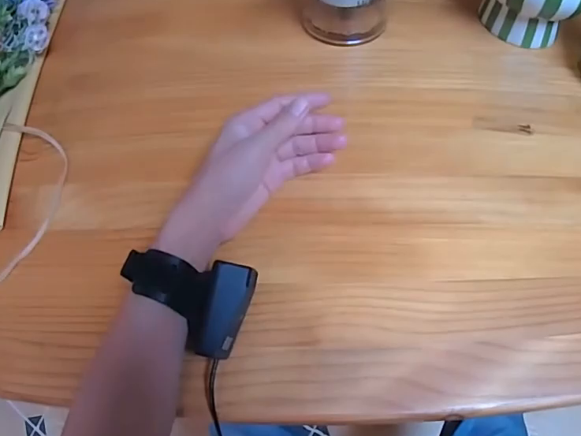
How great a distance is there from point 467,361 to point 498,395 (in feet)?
0.12

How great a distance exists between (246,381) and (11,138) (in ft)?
1.21

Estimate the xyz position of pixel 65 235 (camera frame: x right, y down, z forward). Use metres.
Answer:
(-0.205, 0.013, 0.407)

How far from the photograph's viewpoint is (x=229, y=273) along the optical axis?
344 millimetres

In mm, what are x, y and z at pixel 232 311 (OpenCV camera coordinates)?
(-42, 66, 339)

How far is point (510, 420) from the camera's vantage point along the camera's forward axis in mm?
568

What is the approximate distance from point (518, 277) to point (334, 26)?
12.75 inches

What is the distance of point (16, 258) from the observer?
0.40m

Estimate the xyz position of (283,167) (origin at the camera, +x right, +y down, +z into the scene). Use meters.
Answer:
(-0.006, -0.043, 0.414)

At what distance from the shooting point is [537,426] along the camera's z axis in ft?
3.08

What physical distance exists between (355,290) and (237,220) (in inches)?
4.22

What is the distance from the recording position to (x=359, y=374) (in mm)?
340

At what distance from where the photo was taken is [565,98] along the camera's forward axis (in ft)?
1.49

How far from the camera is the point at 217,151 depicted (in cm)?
36.3

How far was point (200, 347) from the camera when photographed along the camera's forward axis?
33.6cm

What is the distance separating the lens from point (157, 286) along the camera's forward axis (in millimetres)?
334
